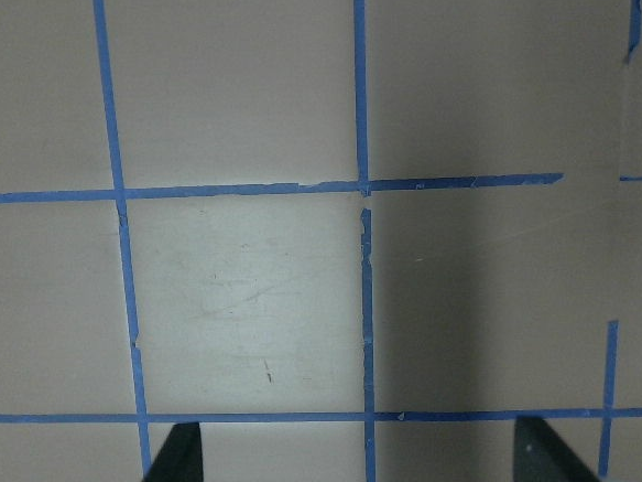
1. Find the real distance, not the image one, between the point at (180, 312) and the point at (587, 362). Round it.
roughly 41cm
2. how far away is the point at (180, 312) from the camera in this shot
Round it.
roughly 52cm
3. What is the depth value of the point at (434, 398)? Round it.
roughly 53cm
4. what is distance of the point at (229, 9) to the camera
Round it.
roughly 47cm
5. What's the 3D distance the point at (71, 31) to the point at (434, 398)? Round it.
roughly 50cm
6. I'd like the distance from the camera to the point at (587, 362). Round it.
roughly 51cm
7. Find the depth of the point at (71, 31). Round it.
roughly 48cm
